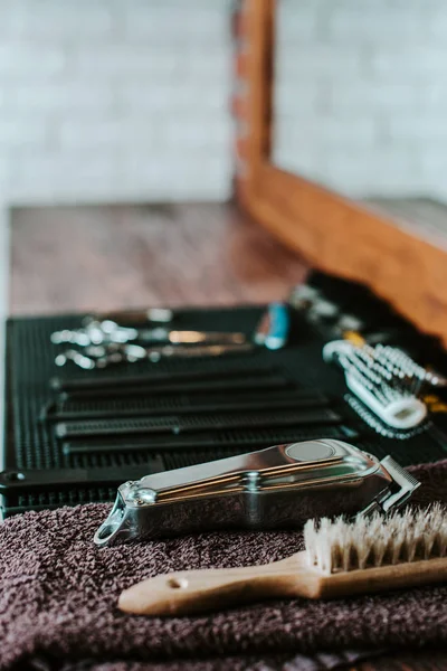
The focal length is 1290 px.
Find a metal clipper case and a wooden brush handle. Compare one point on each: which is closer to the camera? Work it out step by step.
Metal clipper case: pixel (257, 491), depth ~ 69.3 cm
Wooden brush handle: pixel (215, 588), depth ~ 62.7 cm
Depths: 62.7 < 69.3
Closer: wooden brush handle
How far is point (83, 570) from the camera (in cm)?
66.2
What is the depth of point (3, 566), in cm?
66.8
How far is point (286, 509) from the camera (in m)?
0.700
